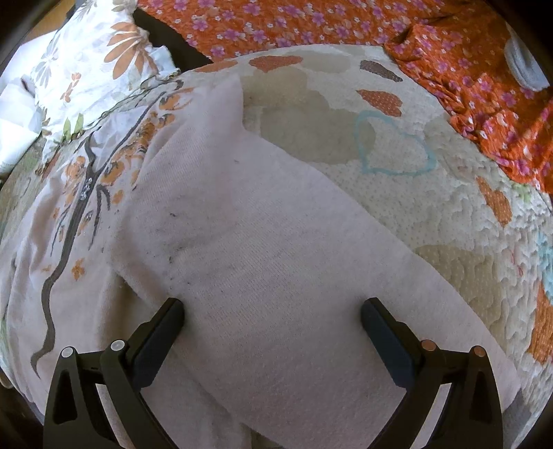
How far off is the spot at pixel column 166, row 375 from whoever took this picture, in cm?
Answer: about 9.1 cm
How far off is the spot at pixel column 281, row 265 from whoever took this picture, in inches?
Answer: about 4.5 in
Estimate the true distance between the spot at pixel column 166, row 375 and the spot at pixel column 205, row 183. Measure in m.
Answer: about 0.123 m
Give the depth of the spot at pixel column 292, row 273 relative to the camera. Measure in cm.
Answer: about 11.3 cm
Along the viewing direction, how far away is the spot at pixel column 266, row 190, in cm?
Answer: about 13.8 cm
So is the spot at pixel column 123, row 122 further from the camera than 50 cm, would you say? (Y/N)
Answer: N
